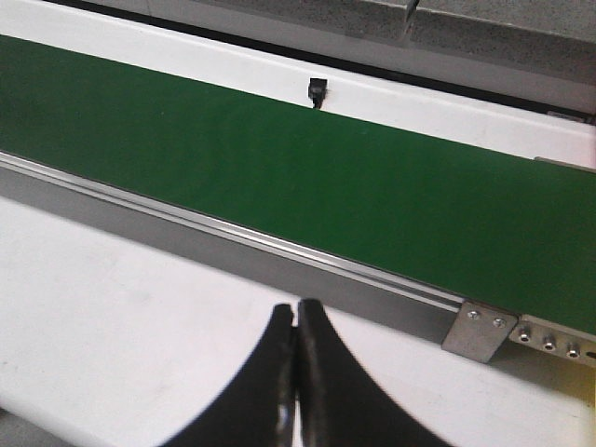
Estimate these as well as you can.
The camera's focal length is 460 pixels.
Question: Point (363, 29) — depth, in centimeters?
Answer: About 52.6 centimeters

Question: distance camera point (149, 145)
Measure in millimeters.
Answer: About 389 millimeters

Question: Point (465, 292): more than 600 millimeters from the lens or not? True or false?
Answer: False

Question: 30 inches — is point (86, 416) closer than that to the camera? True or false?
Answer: True

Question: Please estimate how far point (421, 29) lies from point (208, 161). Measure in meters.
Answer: About 0.287 meters

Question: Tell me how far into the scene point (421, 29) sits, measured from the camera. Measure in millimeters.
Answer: About 499 millimeters

